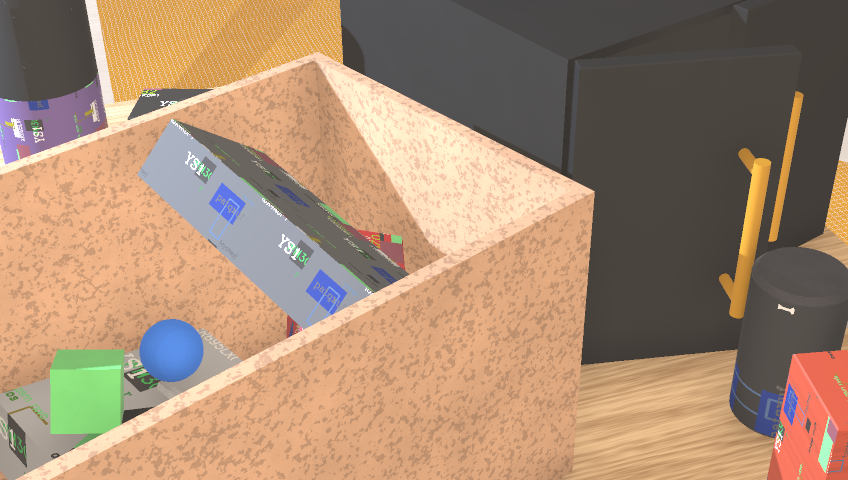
I need the depth offset of the spot at pixel column 34, row 130 relative to the can located at column 783, row 326, please. Report lengths in mm. Roughly is fine. Write numbers in words.
One hundred seventy-two millimetres
How far does the cube located at column 86, row 391 sit from the box located at column 267, row 223 in mm? Roughly is fine. Write numbers in words.
One hundred forty-two millimetres
Find the depth of the spot at pixel column 100, row 0. Report lengths in mm. Roughly is fine. Write numbers in words.
Three thousand four hundred ninety-eight millimetres
please estimate depth for the cube located at column 86, row 391
Report lengths in mm. Roughly is fine. Write numbers in words.
Six hundred sixty-nine millimetres
